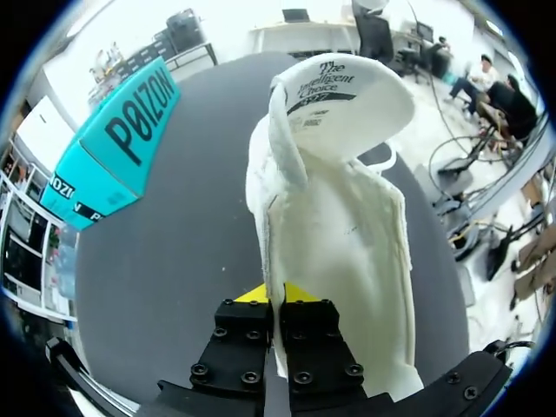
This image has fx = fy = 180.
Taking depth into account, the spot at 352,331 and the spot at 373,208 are 11.8cm apart.
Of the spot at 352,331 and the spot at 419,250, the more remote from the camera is the spot at 419,250.
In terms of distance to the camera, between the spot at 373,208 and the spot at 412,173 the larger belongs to the spot at 412,173.
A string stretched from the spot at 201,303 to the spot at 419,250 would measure 24.6cm.
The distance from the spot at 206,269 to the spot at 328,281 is 12.9cm.
